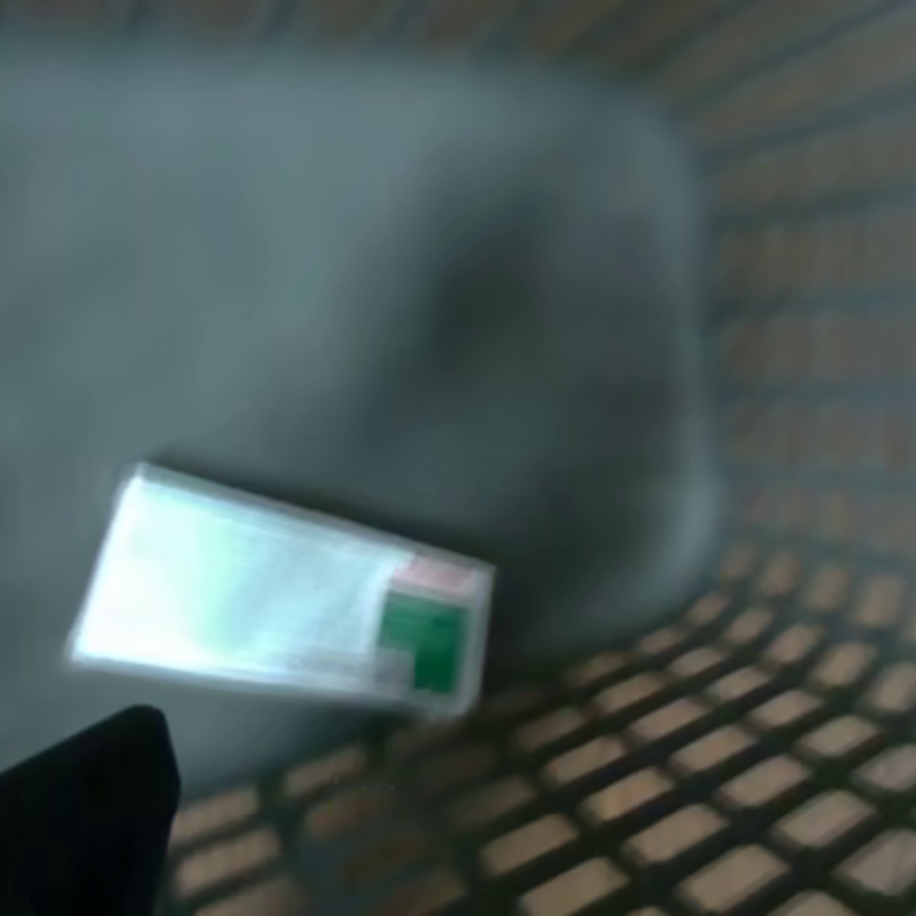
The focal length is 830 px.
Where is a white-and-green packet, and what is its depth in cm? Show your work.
Pixel: (286, 594)
Endpoints: (94, 562), (486, 624)
Apparent span = √((486 − 94)² + (624 − 562)²) = 397 px
True span ≈ 13.2 cm
Distance = focal length × true span ÷ apparent span = 830 × 13.2 ÷ 397 = 27.6 cm
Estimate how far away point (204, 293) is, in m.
0.258
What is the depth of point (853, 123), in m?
0.290
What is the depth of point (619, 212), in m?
0.340
